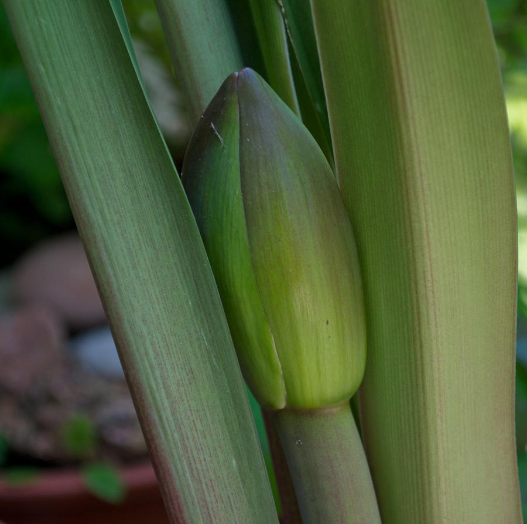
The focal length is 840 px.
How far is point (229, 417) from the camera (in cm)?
16.8
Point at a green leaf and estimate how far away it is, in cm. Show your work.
Pixel: (104, 482)
Opposite edges: (82, 465), (124, 497)
Size in the image = sqrt((124 - 82)^2 + (497 - 465)^2) = 53 px
Physical size: about 2.1 cm
Distance = focal length * physical size / size in the image = 840 * 2.1 / 53 = 33.3 cm
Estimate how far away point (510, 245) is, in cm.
16.9
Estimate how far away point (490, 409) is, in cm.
17.1
